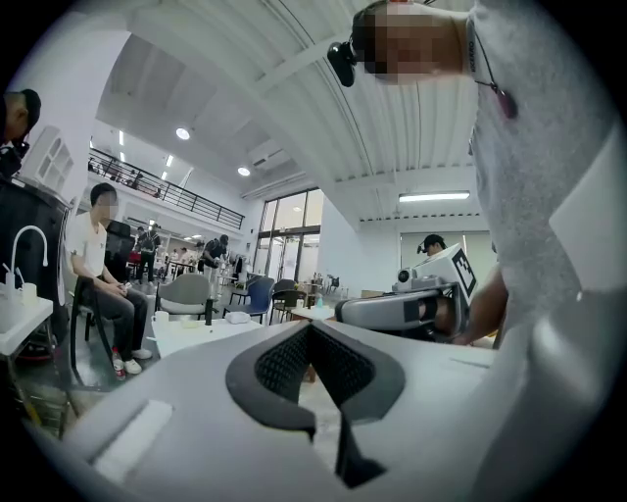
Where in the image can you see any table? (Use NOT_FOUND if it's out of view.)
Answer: x=201, y=335
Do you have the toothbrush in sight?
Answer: no
